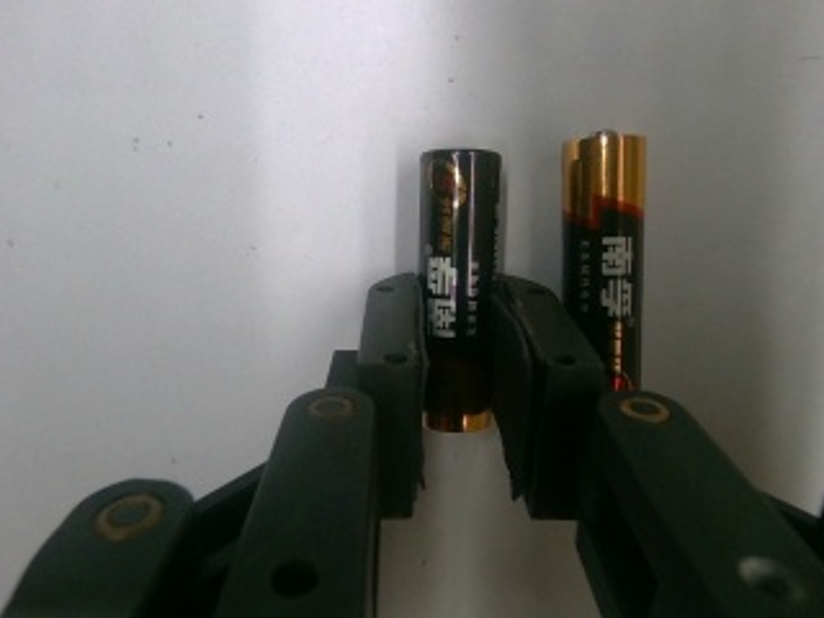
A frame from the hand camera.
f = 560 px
From one end to the other, the black-and-copper battery at pixel column 459, row 171 is roughly 4.3 centimetres.
A grasp on the black-and-copper battery at pixel column 459, row 171 requires a jaw opening of about 1.0 centimetres.
The distance between the camera and the black-and-copper battery at pixel column 459, row 171 comes out to 7.9 centimetres.
